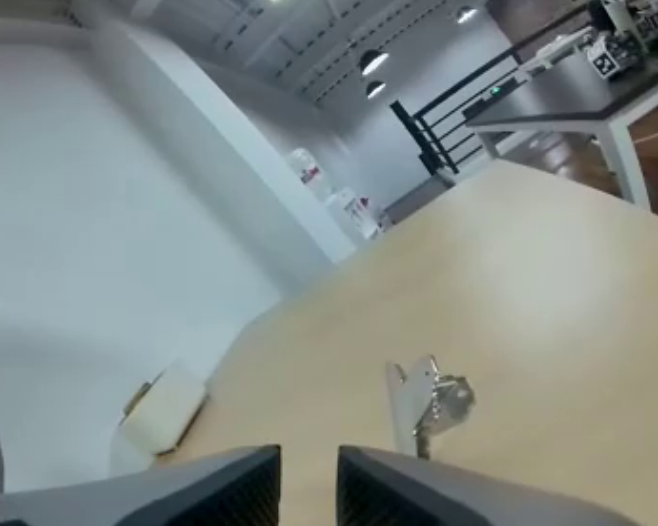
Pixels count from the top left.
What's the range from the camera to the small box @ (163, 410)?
Depth: 492 mm.
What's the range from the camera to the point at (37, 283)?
Depth: 499 mm.
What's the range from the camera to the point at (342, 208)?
Depth: 1982 mm.
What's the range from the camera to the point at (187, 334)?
Depth: 808 mm.
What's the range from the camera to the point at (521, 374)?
Depth: 187 mm.
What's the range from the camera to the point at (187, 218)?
Depth: 1087 mm.
